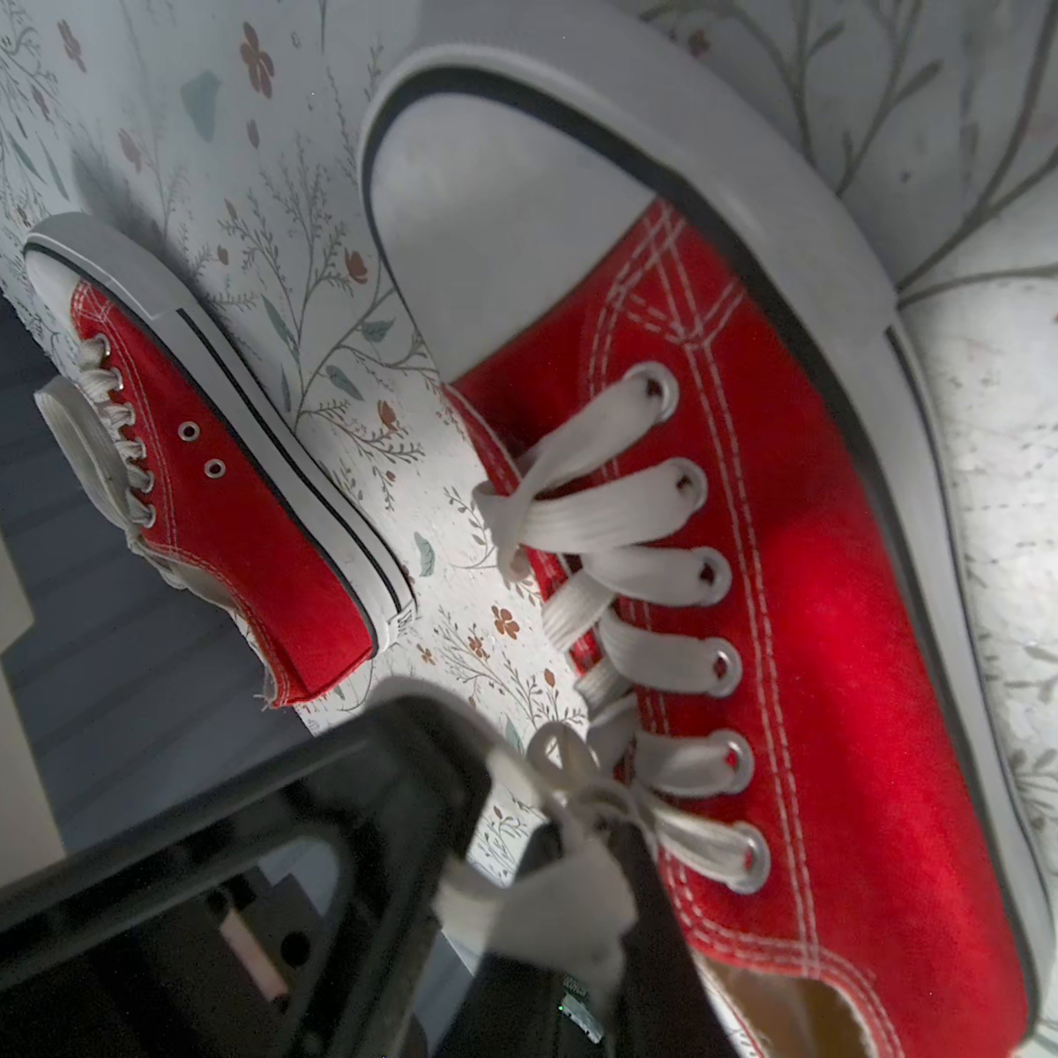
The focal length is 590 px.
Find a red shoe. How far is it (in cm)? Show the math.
Pixel: (193, 468)
Edge pixels: (26, 246), (352, 670)
Apparent span = sqrt((352 - 26)^2 + (670 - 246)^2) = 535 px
True span: about 23.3 cm
Distance = focal length * true span / apparent span = 590 * 23.3 / 535 = 25.7 cm
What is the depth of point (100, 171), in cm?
28.8
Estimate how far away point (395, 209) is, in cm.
11.2
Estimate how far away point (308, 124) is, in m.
0.183
